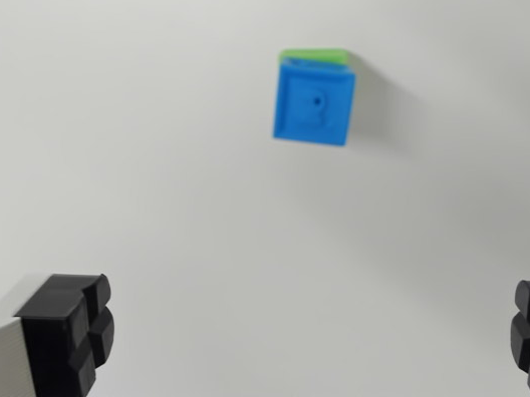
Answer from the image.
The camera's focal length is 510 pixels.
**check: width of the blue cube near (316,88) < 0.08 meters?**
yes

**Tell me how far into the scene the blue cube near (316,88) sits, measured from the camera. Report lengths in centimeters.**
About 35.7 centimeters from the camera.

